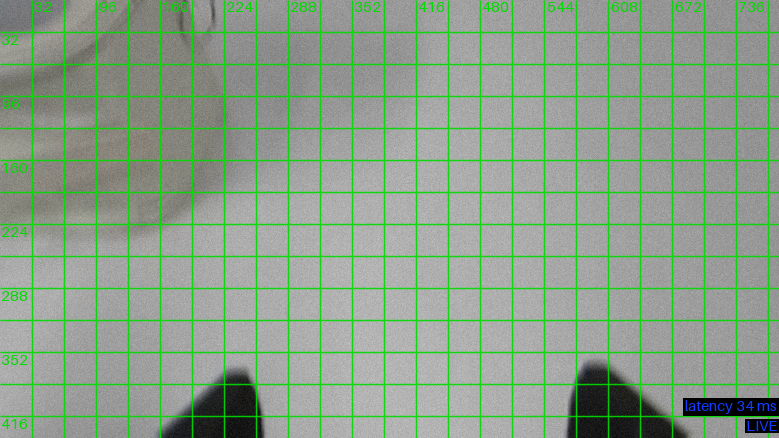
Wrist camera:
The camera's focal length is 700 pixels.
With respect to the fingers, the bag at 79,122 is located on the left.
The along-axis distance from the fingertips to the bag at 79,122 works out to 254 mm.
